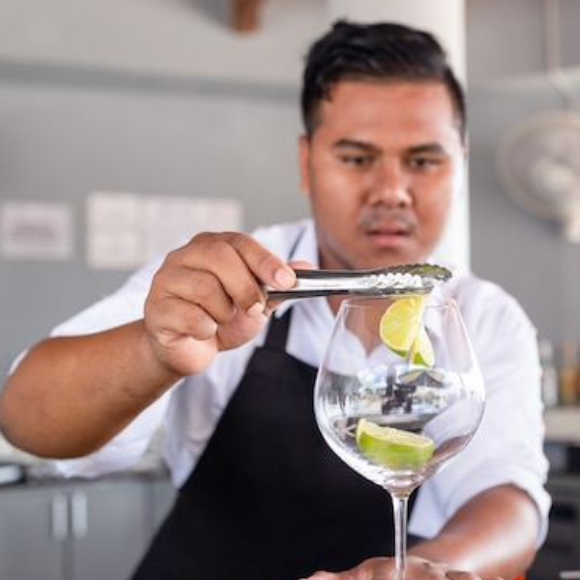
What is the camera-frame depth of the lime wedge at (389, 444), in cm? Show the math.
Edge pixels: (355, 436), (431, 457)
Physical size across the line of sight ≈ 6.1 cm
Apparent size = √((431 − 355)² + (457 − 436)²) = 79 px
Focal length ≈ 1050 px
Distance = focal length × physical size ÷ apparent size = 1050 × 6.1 ÷ 79 = 81.1 cm
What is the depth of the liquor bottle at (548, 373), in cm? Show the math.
Edge pixels: (546, 338), (550, 408)
Physical size across the line of sight ≈ 33.3 cm
Apparent size = √((550 − 546)² + (408 − 338)²) = 70 px
Distance = focal length × physical size ÷ apparent size = 1050 × 33.3 ÷ 70 = 499.5 cm
